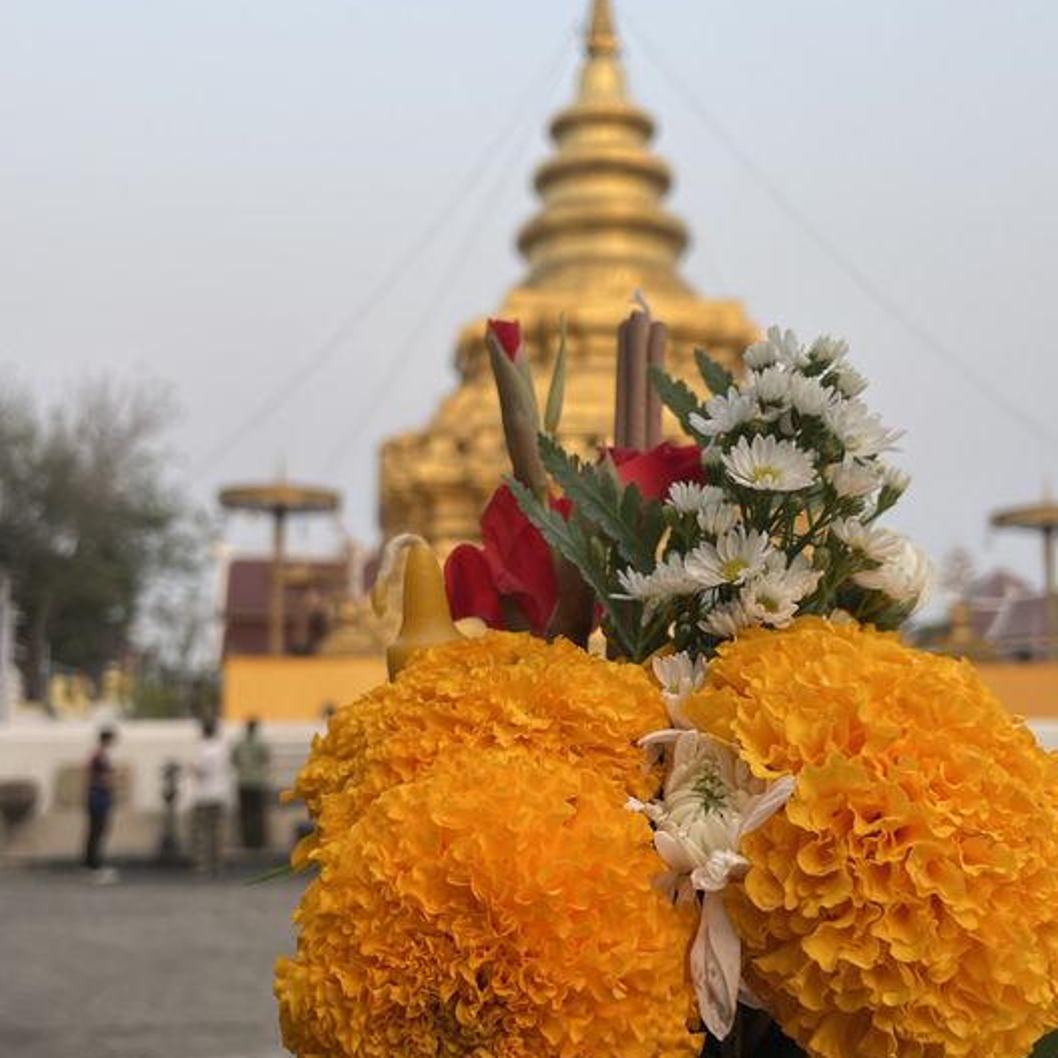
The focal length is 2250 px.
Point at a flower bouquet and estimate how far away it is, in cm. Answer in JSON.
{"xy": [677, 814], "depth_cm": 36.5}
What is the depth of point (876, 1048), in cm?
35.1
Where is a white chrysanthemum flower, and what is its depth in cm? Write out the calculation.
Pixel: (707, 854)
Endpoints: (699, 733), (719, 1038)
Span in pixels = sqrt((719 - 699)**2 + (1038 - 733)**2) = 306 px
Real span ~ 4.9 cm
Depth = focal length * real span / span in pixels = 2250 * 4.9 / 306 = 36.0 cm
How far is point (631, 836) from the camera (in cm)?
35.5
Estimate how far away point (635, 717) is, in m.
0.372
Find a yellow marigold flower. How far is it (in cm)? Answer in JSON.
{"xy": [904, 860], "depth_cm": 34.7}
